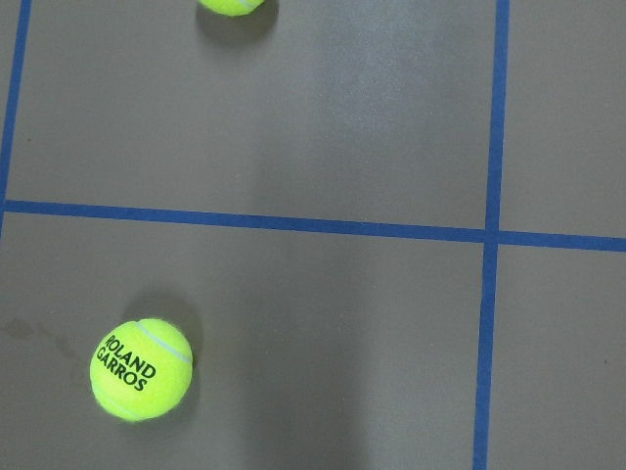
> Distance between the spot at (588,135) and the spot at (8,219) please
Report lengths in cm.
46.9 cm
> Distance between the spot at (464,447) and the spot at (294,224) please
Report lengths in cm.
20.7 cm
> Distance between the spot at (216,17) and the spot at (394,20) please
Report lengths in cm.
14.6 cm
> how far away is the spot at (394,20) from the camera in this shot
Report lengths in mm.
356 mm
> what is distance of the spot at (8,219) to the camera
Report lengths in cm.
38.1 cm
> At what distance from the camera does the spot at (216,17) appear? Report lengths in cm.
37.3 cm
